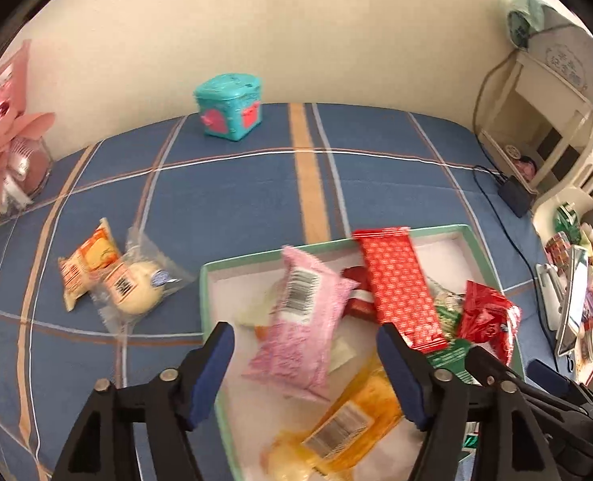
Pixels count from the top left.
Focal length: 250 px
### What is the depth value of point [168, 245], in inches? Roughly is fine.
About 9 in

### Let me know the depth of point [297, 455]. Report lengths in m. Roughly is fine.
About 0.12 m

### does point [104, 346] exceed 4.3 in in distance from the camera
Yep

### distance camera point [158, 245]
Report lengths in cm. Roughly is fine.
About 24 cm

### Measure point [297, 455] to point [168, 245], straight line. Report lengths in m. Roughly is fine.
About 0.23 m

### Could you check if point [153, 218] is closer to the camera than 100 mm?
Nope

